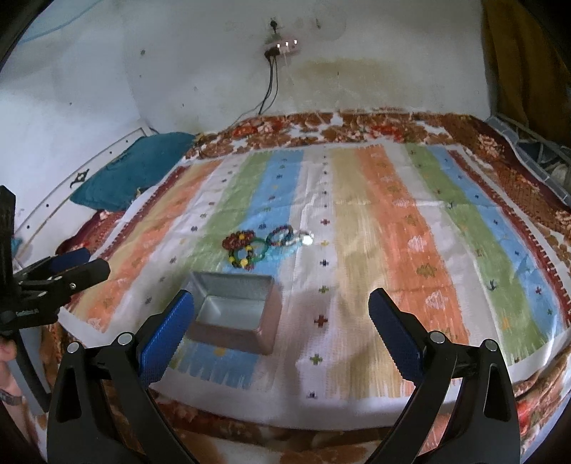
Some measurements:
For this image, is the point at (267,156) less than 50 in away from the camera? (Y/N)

Y

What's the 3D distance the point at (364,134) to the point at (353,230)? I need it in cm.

approximately 59.9 cm

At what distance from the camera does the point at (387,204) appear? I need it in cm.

approximately 47.7 cm

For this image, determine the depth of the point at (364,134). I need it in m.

approximately 0.820 m

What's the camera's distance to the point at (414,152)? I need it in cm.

approximately 67.0 cm

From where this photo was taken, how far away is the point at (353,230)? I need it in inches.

approximately 17.0 in

